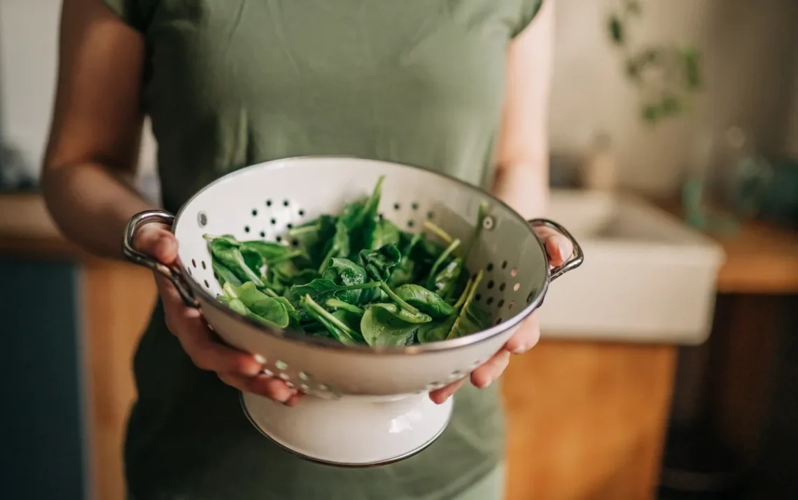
| nearer item, the metal rim near (372,350) vs the colander foot | The metal rim. |
| the pile of spinach leaves observed depth | 27.4 inches. |
| greater longest dimension the colander foot vs the pile of spinach leaves | The pile of spinach leaves. |
